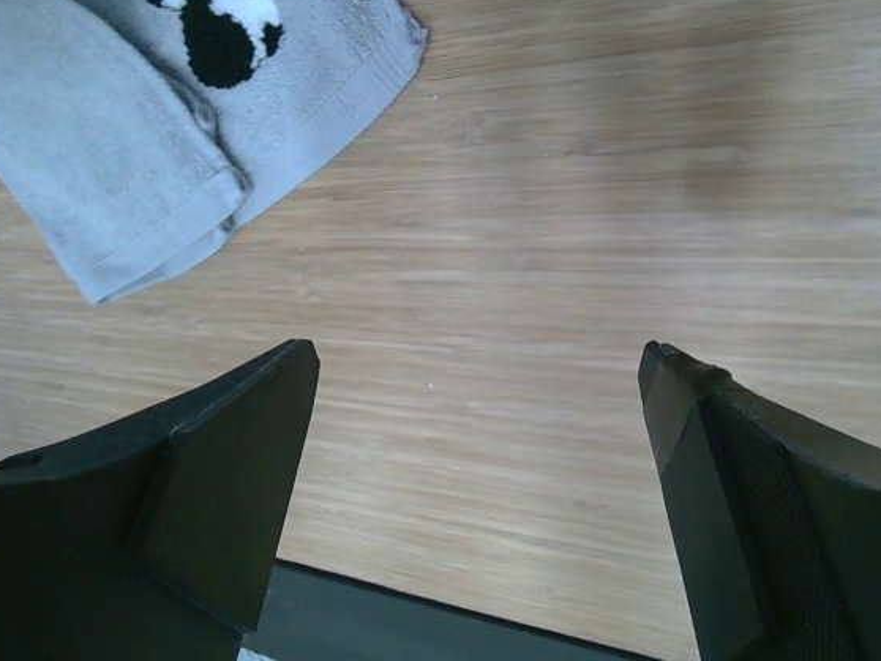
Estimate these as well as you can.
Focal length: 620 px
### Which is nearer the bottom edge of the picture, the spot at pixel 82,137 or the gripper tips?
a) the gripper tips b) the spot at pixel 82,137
a) the gripper tips

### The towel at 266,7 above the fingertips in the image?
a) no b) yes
b) yes

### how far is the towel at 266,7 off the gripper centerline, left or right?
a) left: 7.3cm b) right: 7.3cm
a) left: 7.3cm

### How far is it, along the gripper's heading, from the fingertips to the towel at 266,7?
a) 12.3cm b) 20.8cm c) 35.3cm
a) 12.3cm

